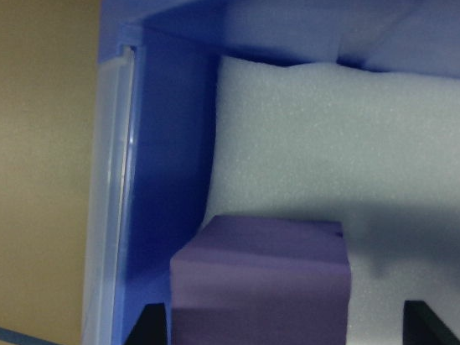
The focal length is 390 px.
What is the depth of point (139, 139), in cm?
14.6
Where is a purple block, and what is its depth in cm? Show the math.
Pixel: (260, 299)
Opposite edges: (171, 294), (348, 295)
Size in pixels = √((348 − 171)² + (295 − 294)²) = 177 px
True size ≈ 5.8 cm
Distance = focal length × true size ÷ size in pixels = 390 × 5.8 ÷ 177 = 12.8 cm
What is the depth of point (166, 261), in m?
0.173
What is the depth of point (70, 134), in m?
0.226
